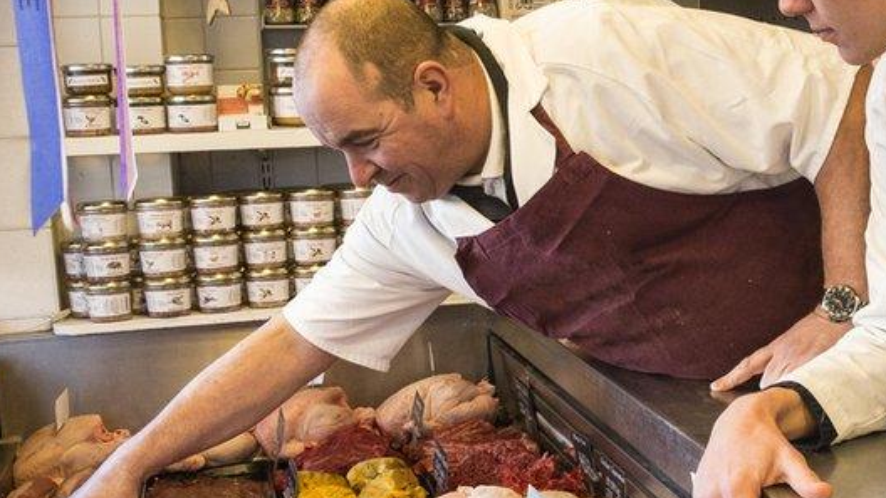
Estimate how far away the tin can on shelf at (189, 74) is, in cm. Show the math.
Edge pixels: (163, 74), (214, 74)
True size ≈ 13.8 cm
Size in the image = 214 - 163 = 51 px
Focal length ≈ 1310 px
Depth = focal length · true size / size in the image = 1310 · 13.8 / 51 = 354.5 cm
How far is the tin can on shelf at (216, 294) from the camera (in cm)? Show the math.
Edge pixels: (195, 291), (244, 291)
True size ≈ 13.8 cm
Size in the image = 244 - 195 = 49 px
Depth = focal length · true size / size in the image = 1310 · 13.8 / 49 = 368.9 cm
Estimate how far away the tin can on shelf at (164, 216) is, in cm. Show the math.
Edge pixels: (135, 218), (187, 218)
True size ≈ 14.4 cm
Size in the image = 187 - 135 = 52 px
Depth = focal length · true size / size in the image = 1310 · 14.4 / 52 = 362.8 cm
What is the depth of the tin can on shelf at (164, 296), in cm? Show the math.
Edge pixels: (141, 294), (194, 294)
True size ≈ 14.4 cm
Size in the image = 194 - 141 = 53 px
Depth = focal length · true size / size in the image = 1310 · 14.4 / 53 = 355.9 cm
